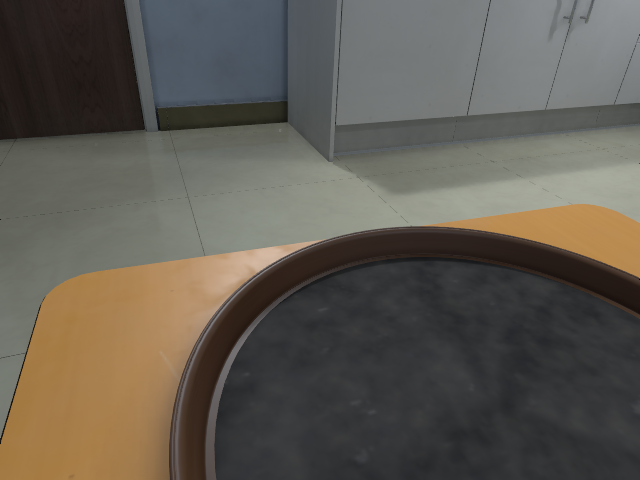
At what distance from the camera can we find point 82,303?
328 millimetres

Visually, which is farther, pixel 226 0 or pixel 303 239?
pixel 226 0

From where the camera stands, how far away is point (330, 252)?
0.368 m

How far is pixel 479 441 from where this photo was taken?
238 mm

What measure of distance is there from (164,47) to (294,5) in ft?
1.964

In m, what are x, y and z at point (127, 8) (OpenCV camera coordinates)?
(-0.790, -0.951, 1.858)

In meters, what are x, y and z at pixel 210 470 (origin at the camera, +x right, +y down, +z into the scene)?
(-0.053, 0.111, 0.219)

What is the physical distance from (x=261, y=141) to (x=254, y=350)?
187.1 centimetres

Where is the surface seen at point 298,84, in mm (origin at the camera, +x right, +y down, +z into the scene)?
(-99, -718, 2090)

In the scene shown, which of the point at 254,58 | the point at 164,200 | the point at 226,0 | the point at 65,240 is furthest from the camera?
the point at 254,58

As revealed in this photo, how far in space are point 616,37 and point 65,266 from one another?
2.439 metres

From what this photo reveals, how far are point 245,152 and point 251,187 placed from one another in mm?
365

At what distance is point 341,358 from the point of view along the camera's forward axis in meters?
0.285

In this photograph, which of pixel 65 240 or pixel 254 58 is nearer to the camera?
pixel 65 240

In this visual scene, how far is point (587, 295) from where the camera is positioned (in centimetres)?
35.2

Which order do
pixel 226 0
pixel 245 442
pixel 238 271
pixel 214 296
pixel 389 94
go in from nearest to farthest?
pixel 245 442, pixel 214 296, pixel 238 271, pixel 389 94, pixel 226 0

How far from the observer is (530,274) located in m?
0.374

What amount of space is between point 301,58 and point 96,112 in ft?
3.098

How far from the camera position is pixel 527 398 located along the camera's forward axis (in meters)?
0.263

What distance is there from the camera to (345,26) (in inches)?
64.08

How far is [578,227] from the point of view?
457 mm

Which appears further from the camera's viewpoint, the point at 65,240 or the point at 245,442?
the point at 65,240

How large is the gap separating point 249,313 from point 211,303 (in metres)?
0.039
